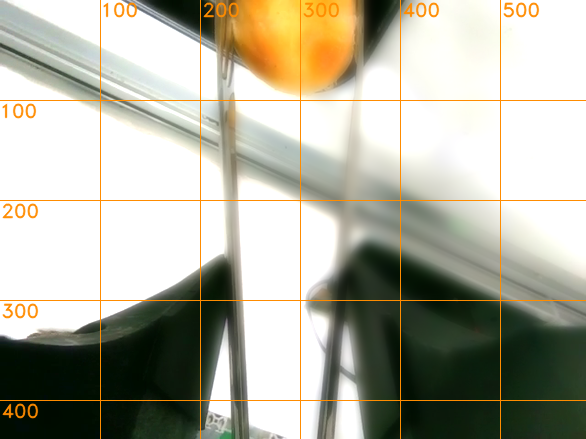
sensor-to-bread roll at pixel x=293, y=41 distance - 170 millimetres
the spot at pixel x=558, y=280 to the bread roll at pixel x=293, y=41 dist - 295 millimetres
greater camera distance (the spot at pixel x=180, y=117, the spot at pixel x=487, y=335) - the spot at pixel x=487, y=335
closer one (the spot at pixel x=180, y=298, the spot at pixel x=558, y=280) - the spot at pixel x=180, y=298
